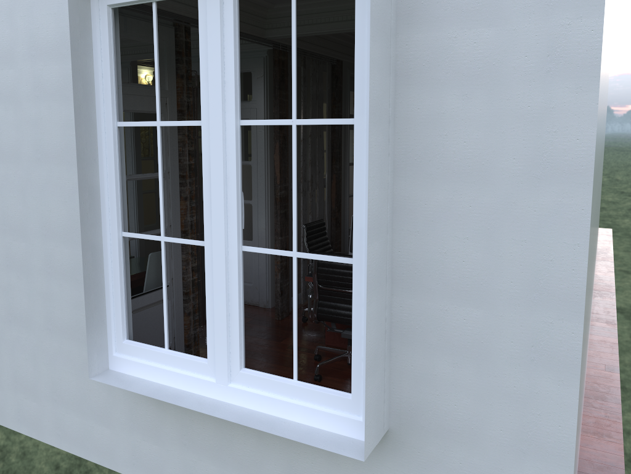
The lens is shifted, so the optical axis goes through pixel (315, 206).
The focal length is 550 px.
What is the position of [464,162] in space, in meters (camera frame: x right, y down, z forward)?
(0.55, -0.16, 2.01)

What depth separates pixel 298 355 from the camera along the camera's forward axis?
475 cm

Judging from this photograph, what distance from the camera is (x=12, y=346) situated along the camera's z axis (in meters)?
3.47

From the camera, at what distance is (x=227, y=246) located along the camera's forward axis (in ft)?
7.92

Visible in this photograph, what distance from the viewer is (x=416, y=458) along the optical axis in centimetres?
224

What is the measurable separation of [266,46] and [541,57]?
414 cm

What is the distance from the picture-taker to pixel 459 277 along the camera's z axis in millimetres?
2068

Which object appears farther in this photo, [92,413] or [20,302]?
[20,302]

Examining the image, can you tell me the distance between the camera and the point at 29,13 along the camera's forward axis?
3034 millimetres

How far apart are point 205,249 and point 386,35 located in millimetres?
1217

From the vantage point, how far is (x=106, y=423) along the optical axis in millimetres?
3127

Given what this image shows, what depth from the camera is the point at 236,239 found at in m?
2.39

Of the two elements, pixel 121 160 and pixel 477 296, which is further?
pixel 121 160

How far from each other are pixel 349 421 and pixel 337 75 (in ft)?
16.1

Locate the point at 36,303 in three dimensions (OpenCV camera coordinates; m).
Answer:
(-1.69, 0.59, 3.30)

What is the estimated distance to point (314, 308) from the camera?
4.30 m

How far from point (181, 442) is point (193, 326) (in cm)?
174

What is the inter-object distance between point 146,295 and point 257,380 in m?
1.95

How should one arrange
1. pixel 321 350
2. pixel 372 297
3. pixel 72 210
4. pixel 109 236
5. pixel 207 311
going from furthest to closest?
1. pixel 321 350
2. pixel 72 210
3. pixel 109 236
4. pixel 207 311
5. pixel 372 297

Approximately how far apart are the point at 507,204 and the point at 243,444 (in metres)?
1.72

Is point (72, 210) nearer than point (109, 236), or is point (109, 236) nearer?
point (109, 236)

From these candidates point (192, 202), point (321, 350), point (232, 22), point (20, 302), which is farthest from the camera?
point (321, 350)

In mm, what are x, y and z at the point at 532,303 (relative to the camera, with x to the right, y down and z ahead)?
(776, 347, 1954)
